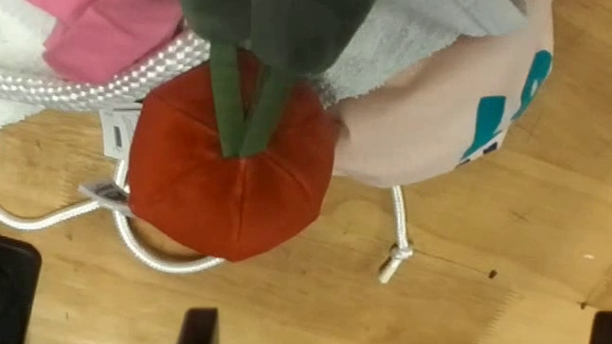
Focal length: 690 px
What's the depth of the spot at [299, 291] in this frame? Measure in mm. 415 millimetres
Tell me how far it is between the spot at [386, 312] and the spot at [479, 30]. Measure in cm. 21.2 centimetres
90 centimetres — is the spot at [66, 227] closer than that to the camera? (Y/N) Y
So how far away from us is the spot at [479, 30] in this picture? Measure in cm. 26.6 centimetres
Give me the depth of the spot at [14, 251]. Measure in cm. 38.4 centimetres
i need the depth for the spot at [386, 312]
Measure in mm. 425 millimetres
